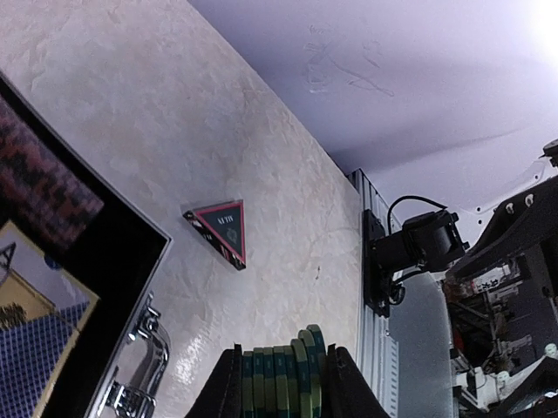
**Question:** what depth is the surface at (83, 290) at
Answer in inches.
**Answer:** 5.3 inches

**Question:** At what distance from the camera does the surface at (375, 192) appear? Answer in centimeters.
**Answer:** 65.9 centimeters

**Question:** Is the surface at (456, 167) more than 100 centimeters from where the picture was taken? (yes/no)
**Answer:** No

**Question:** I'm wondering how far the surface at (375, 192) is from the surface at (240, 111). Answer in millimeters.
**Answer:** 397 millimeters

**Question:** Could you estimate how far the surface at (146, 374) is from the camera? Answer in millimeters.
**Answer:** 158 millimeters

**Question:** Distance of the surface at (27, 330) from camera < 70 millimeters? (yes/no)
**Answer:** No

